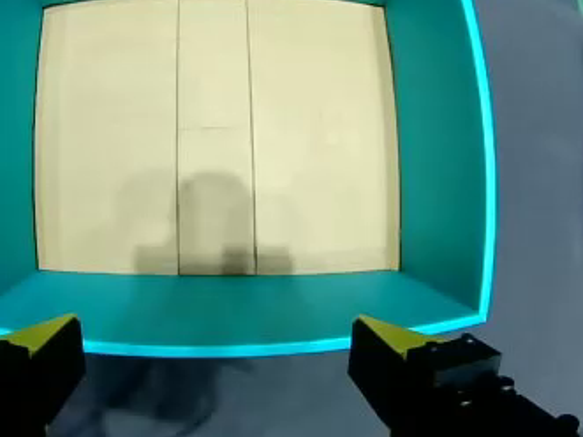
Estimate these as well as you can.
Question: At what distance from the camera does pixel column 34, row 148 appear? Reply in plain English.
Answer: I'd estimate 11.3 in.

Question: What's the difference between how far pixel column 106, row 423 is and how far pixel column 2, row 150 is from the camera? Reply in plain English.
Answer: Depth difference is 3.9 in.

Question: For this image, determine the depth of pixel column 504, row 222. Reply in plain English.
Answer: I'd estimate 15.6 in.

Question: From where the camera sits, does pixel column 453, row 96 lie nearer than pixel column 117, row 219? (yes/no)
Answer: Yes.

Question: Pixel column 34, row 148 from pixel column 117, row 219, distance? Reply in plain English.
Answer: Roughly 4.3 in.

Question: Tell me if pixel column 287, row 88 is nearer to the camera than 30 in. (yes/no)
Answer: Yes.

